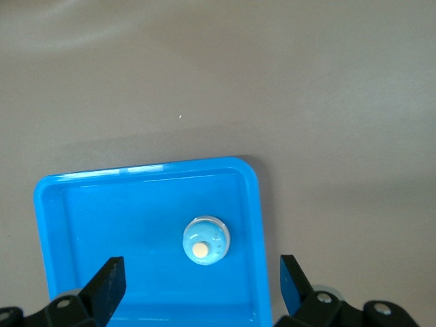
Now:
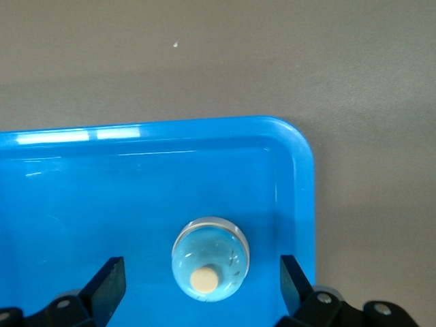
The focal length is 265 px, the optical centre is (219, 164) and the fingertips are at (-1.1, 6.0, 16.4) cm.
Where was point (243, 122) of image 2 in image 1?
[218, 161]
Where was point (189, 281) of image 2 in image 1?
[192, 251]
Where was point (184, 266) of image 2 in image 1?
[188, 243]
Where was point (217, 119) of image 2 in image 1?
[204, 160]
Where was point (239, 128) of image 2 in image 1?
[216, 164]
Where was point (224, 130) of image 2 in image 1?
[208, 166]
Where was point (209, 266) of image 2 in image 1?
[202, 242]
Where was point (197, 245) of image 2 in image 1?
[196, 231]
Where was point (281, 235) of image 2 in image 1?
[246, 225]
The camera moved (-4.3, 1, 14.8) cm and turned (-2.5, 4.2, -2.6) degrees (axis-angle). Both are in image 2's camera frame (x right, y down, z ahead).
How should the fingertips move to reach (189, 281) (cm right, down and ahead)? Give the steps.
Match in image 1: (192, 251)
Lens distortion: small
Corrected for the turn = (192, 251) rotated by (2.5, -4.2, 2.6) degrees = (169, 237)
Parallax in y = 237 − 281 = -44 px
Pixels from centre = 237 − 164 = 73 px
Depth = (focal length × move down − pixels from centre × move ahead) / parallax = (265 × 1 − 73 × 14.8) / (-44) = (265 − 1080.4) / (-44) = -815.4 / (-44) = 18.5 cm
Right of the camera = (x − centre x) × depth / focal length = (189 − 219) × 18.5 / 265 = -2.1 cm
Down from the camera = (y − centre y) × depth / focal length = (281 − 164) × 18.5 / 265 = 8.2 cm
Offset = (right, down, depth) − fingertips = (-2.1, 8.2, 18.5) − (-1.1, 6.0, 16.4) = (-1.0, 2.2, 2.1) cm
Would closing now pinch that exact spot? no
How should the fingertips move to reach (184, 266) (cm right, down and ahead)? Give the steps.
Match in image 1: (188, 243)
Lens distortion: small
Corrected for the turn = (188, 243) rotated by (2.5, -4.2, 2.6) degrees = (165, 229)
Parallax in y = 229 − 266 = -37 px
Pixels from centre = 229 − 164 = 65 px
Depth = (focal length × move down − pixels from centre × move ahead) / parallax = (265 × 1 − 65 × 14.8) / (-37) = (265 − 962) / (-37) = -697 / (-37) = 18.8 cm
Right of the camera = (x − centre x) × depth / focal length = (184 − 219) × 18.8 / 265 = -2.5 cm
Down from the camera = (y − centre y) × depth / focal length = (266 − 164) × 18.8 / 265 = 7.2 cm
Offset = (right, down, depth) − fingertips = (-2.5, 7.2, 18.8) − (-1.1, 6.0, 16.4) = (-1.4, 1.2, 2.4) cm
Would closing now pinch that exact spot? no
